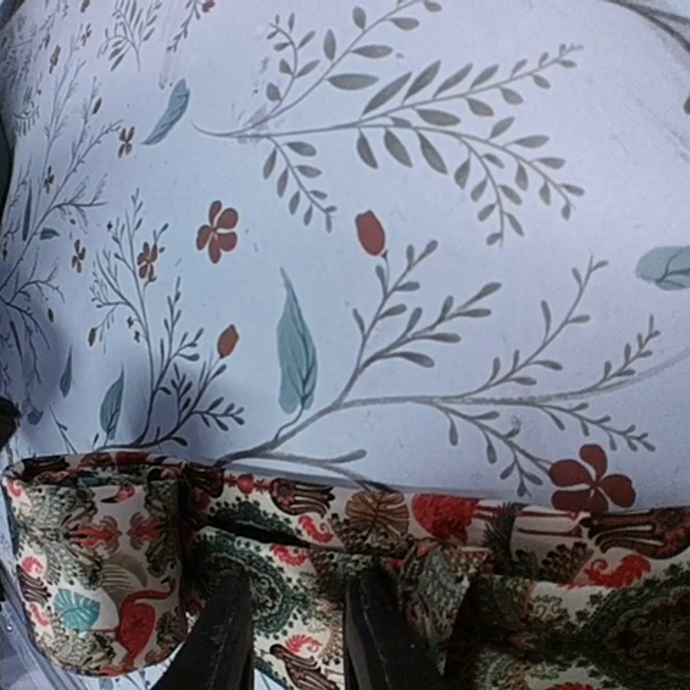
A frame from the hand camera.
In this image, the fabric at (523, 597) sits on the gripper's right.
